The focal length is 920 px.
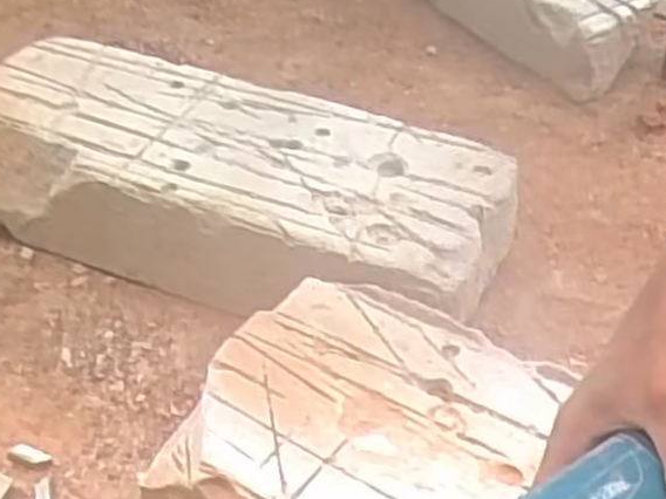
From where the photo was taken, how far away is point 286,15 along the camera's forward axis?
1.286 meters

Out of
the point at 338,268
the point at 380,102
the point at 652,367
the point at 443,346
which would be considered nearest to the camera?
the point at 652,367

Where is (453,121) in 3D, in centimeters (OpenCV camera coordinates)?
(13.6, -14.5, 102.9)

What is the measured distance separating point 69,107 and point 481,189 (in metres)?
0.362

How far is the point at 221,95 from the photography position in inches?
32.78

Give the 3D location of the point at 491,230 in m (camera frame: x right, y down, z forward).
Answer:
(0.129, -0.016, 0.736)

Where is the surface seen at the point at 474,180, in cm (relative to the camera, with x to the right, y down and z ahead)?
(11.5, -5.6, 74.2)

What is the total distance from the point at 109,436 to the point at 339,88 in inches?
22.90

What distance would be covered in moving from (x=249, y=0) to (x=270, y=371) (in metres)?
0.871

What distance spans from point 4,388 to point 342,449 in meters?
0.296

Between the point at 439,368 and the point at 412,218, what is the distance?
0.154 meters

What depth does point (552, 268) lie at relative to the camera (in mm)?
834

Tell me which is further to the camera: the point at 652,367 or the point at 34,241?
the point at 34,241

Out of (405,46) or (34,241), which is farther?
(405,46)

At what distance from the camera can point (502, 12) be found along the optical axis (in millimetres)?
1121

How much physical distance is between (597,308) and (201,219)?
1.164 feet

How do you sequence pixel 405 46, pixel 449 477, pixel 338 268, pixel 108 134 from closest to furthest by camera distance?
pixel 449 477 < pixel 338 268 < pixel 108 134 < pixel 405 46

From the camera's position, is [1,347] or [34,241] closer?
[1,347]

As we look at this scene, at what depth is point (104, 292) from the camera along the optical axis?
2.504 feet

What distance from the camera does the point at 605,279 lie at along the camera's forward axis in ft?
2.731

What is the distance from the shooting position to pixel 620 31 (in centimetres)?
105.8

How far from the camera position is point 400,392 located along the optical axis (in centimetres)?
56.0

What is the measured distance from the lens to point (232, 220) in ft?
2.245
